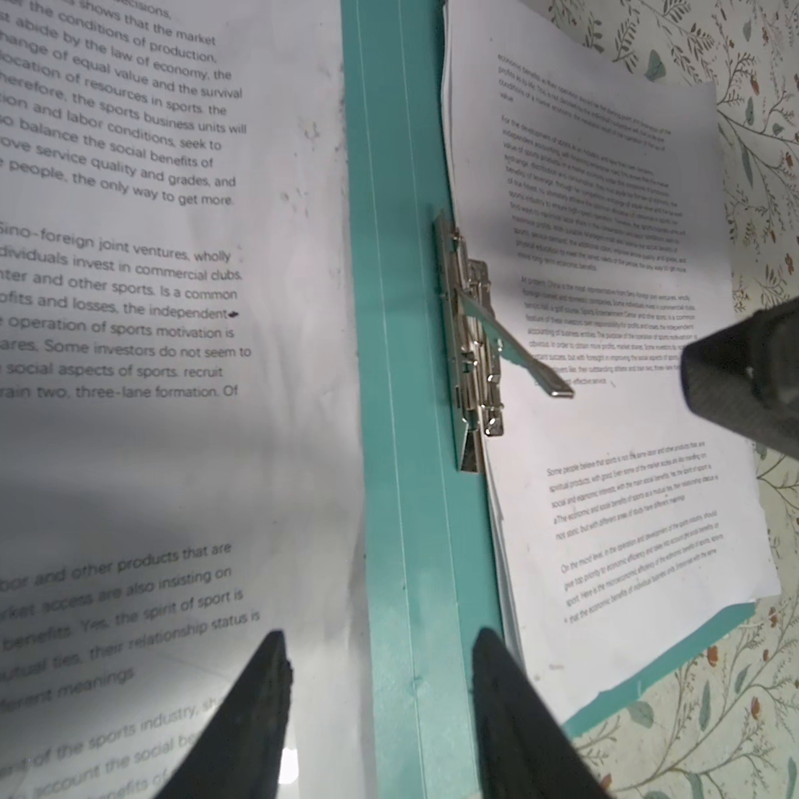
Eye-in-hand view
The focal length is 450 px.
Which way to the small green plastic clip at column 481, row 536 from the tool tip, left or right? No small green plastic clip in this image.
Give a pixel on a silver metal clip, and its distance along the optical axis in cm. column 479, row 338, 18 cm
